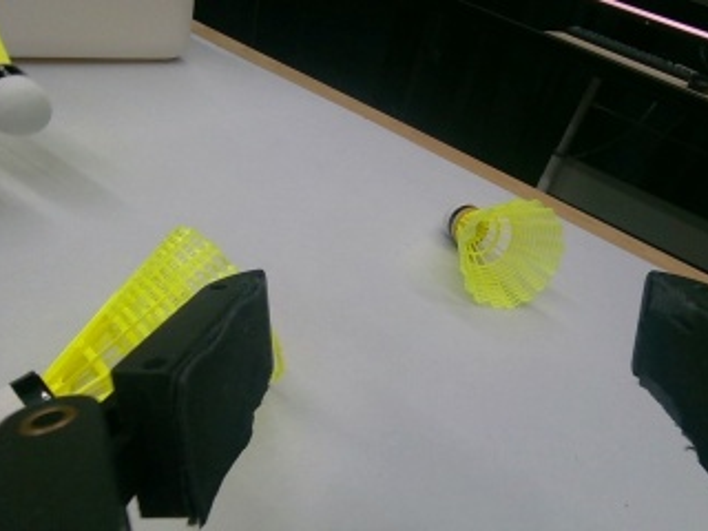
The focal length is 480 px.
A gripper closing on the shuttlecock seen at <507, 235> needs an opening of about 6.0 centimetres.
